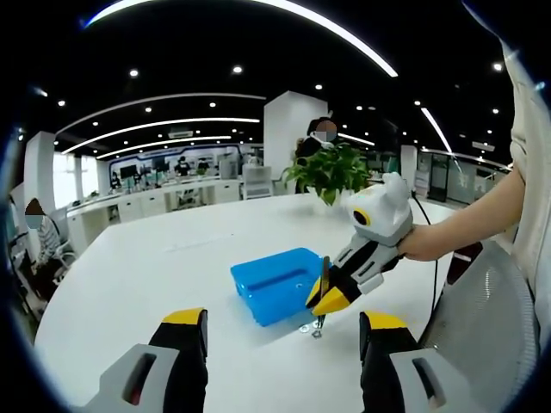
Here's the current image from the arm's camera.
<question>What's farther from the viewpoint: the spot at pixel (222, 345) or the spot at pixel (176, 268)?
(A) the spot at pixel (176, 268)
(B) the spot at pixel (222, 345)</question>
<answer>A</answer>
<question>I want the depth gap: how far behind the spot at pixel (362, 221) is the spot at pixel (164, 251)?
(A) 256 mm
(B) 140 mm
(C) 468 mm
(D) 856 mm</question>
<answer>A</answer>
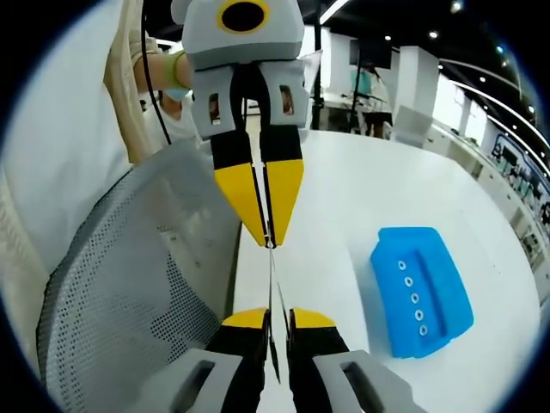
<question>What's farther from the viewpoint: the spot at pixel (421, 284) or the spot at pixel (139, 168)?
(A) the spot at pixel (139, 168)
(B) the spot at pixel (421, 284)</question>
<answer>B</answer>
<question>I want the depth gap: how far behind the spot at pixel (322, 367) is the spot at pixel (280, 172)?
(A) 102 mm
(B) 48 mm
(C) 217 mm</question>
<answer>B</answer>
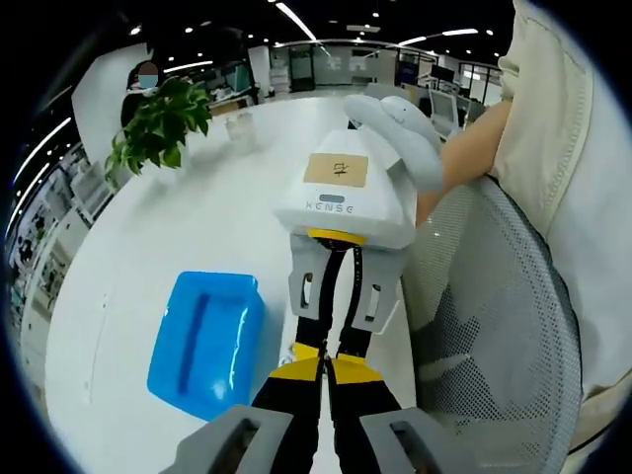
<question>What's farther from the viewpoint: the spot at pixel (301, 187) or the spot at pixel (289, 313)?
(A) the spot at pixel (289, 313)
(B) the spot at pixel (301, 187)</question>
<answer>A</answer>
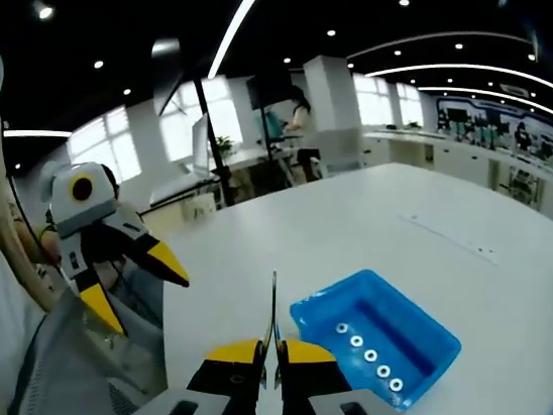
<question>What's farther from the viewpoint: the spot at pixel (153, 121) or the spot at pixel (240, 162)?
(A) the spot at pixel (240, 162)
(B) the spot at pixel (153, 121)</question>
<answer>B</answer>
